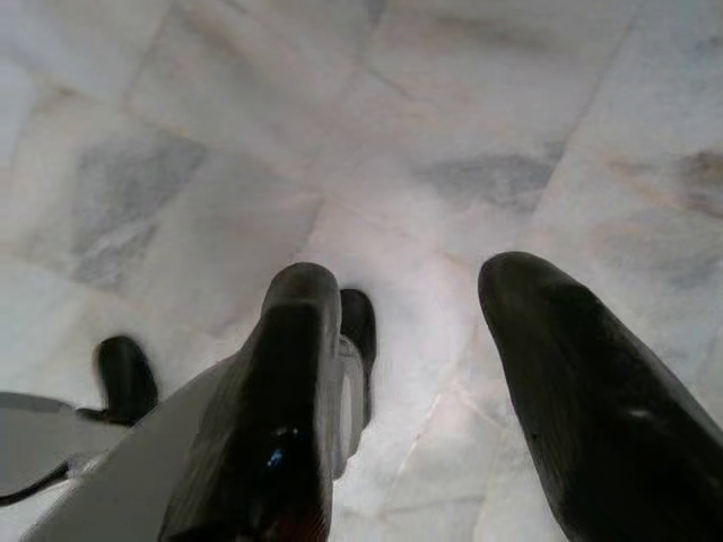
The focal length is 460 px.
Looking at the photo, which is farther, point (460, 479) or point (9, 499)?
point (460, 479)

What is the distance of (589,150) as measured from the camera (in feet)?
2.128

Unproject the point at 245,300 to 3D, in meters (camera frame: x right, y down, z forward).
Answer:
(-0.164, 0.048, 0.640)

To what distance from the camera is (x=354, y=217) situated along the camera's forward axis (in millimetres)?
641

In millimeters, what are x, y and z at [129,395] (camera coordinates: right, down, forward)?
(-315, 175, 610)

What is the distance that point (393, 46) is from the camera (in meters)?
0.646

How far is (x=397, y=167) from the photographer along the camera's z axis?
2.108 ft

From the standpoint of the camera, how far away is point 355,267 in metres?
0.639

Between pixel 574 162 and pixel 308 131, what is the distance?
0.381 m

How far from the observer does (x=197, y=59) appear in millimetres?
647

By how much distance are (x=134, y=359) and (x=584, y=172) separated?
0.687 meters

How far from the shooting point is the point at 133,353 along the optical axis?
631 millimetres

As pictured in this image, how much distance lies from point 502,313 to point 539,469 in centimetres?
2.9

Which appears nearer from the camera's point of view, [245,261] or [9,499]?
[9,499]

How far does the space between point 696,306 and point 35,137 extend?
978mm

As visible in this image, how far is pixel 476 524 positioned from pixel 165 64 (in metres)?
0.786

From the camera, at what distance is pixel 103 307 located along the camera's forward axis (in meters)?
0.641

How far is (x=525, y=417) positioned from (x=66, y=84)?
782mm

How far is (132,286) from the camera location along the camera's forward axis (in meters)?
0.641

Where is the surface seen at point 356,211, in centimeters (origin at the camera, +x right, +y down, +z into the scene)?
(-0.9, -7.7, 64.1)

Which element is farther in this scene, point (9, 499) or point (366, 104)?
point (366, 104)
